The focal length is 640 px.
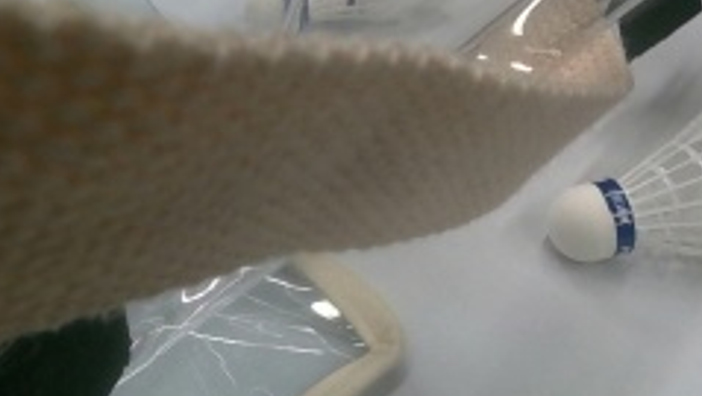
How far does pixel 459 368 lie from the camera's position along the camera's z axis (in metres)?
0.178

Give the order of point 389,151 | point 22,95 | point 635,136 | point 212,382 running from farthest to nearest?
point 635,136, point 212,382, point 389,151, point 22,95

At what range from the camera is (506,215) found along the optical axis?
0.228m

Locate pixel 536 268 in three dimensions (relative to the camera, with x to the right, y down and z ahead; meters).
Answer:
(0.061, 0.023, 0.211)

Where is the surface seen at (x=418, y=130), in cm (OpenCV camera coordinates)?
(0.6, -0.6, 5.5)

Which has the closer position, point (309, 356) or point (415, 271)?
point (309, 356)

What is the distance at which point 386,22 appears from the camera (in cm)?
31.9

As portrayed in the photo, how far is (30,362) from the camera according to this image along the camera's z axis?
64mm

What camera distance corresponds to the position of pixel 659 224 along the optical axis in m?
0.193

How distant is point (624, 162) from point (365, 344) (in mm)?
150

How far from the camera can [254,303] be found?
0.584 ft

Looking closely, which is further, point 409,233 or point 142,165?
point 409,233

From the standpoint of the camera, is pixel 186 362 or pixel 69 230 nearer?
pixel 69 230

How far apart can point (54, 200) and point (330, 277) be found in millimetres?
154

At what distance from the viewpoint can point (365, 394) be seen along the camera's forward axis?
0.167 metres

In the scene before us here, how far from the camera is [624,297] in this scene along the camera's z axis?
0.676 ft

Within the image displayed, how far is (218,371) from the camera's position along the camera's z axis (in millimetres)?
163

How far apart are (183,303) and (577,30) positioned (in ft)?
0.399

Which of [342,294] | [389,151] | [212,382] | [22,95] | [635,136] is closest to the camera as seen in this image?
[22,95]

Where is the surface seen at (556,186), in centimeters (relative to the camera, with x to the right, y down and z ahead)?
(7.9, -0.5, 24.5)

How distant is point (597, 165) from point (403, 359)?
0.131 metres

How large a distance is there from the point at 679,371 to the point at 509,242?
6.5 cm

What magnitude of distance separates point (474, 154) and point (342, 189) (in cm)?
1.6
